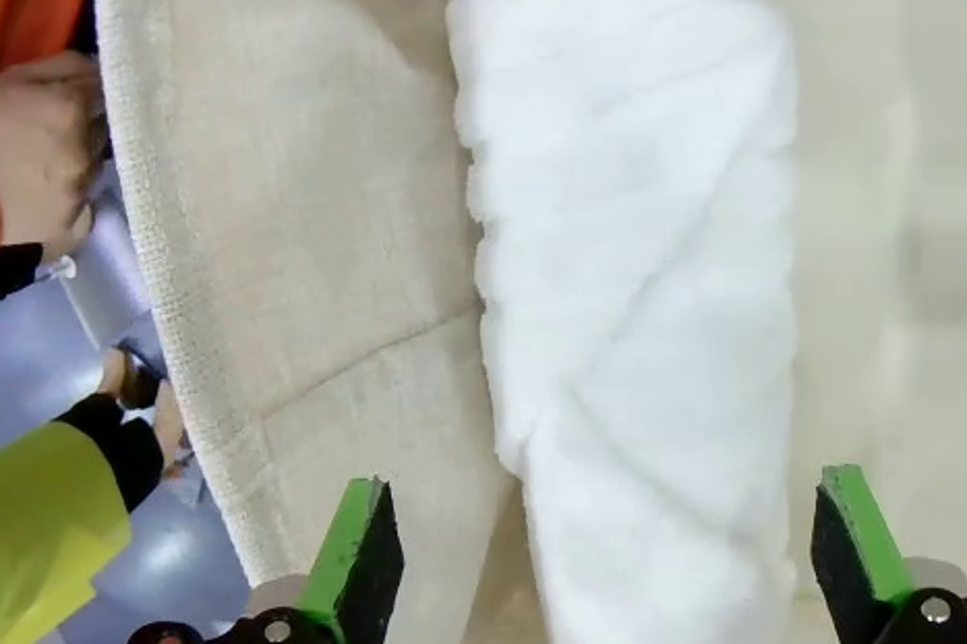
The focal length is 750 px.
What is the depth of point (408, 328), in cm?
19.0
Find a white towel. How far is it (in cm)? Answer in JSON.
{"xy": [638, 313], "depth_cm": 17.5}
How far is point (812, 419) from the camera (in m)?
0.242
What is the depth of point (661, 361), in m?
0.178
